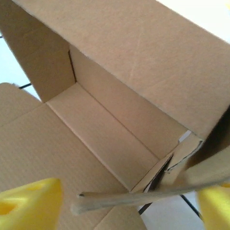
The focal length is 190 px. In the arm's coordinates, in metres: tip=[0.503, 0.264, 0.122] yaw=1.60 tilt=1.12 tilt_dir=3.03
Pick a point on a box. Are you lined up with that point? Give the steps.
Box: at (153, 62)
Where the gripper would land if lowered straight down: (97, 219)
Offset right in the picture ≈ -0.002 m
Offset up in the picture ≈ 0.036 m
Picture right, in the arm's axes = (cos(yaw), sin(yaw)) = (cos(1.60), sin(1.60)) = (-0.029, 1.000)
Picture up, in the arm's axes = (-sin(yaw), cos(yaw)) = (-1.000, -0.029)
Move = offset right × picture right + offset up × picture up = -0.002 × (-0.029, 1.000) + 0.036 × (-1.000, -0.029) = (-0.036, -0.003) m
Goal = tip + move = (0.503, 0.264) + (-0.036, -0.003) = (0.467, 0.261) m
Distance to move = √((-0.036)² + (-0.003)²) = 0.036 m
Lined up (within 0.02 m)? 0.036 ≥ 0.02, so no
